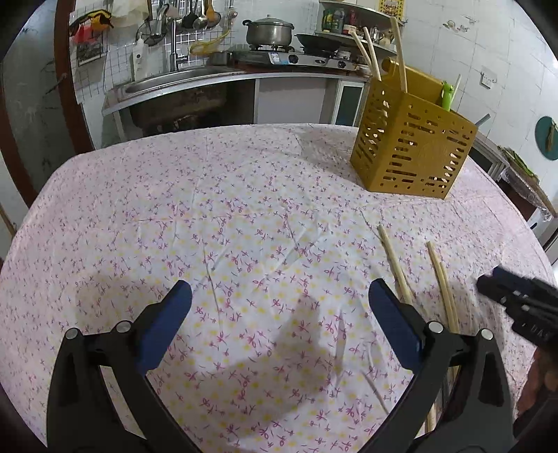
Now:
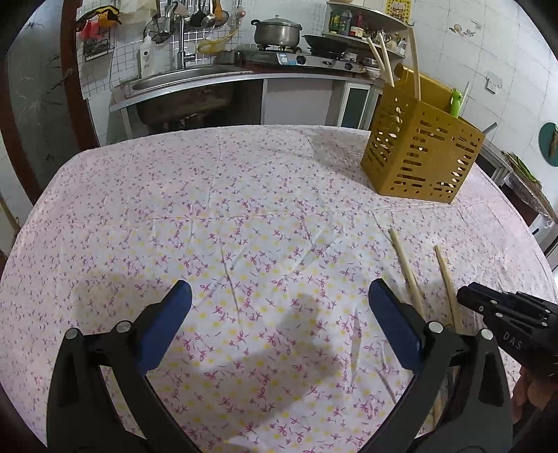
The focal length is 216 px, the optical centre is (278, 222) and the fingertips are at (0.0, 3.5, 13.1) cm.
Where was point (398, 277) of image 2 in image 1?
[387, 276]
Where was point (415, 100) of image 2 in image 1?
[402, 93]
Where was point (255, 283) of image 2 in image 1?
[236, 283]
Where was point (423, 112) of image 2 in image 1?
[410, 105]
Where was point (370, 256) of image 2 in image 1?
[357, 254]
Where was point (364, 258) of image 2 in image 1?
[350, 257]
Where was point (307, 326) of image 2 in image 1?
[288, 327]
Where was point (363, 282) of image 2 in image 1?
[349, 281]
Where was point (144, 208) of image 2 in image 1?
[131, 210]
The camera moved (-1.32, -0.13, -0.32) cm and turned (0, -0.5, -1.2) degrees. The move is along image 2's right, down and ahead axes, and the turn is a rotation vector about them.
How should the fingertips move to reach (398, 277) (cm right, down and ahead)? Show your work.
Match in image 1: (387, 276)
Lens distortion: too large to triangulate
Estimated depth: about 16.7 cm
Right of the camera: about 10.7 cm
Down from the camera: about 5.0 cm
From the fingertips = (right, down, depth) - fingertips = (10.7, 5.0, 16.7) - (0.0, 3.5, 13.1) = (10.7, 1.5, 3.6) cm
Between the fingers? no
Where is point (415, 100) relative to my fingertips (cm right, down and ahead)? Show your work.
Match in image 1: (402, 93)
Lens distortion: too large to triangulate
Estimated depth: about 16.0 cm
Right of the camera: about 13.9 cm
Down from the camera: about -12.3 cm
From the fingertips = (right, down, depth) - fingertips = (13.9, -12.3, 16.0) - (0.0, 3.5, 13.1) = (13.9, -15.8, 2.9) cm
Between the fingers? no
